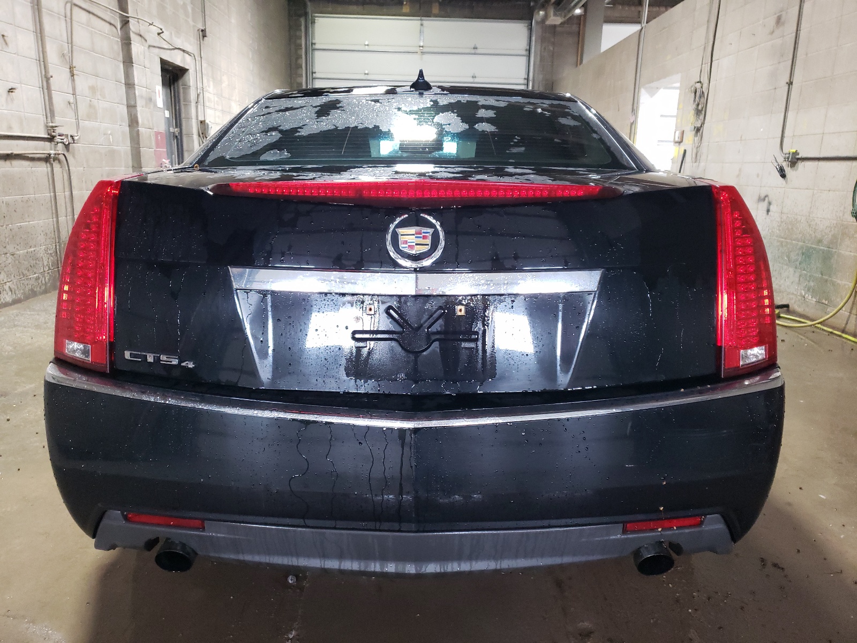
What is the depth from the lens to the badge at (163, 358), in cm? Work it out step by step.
Edge pixels: (124, 354), (193, 363)
Actual span parallel to the image plane: about 14.8 cm
Span in pixels = sqrt((193 - 124)^2 + (363 - 354)^2) = 70 px
Focal length: about 640 px
Distance = focal length * actual span / span in pixels = 640 * 14.8 / 70 = 135.3 cm
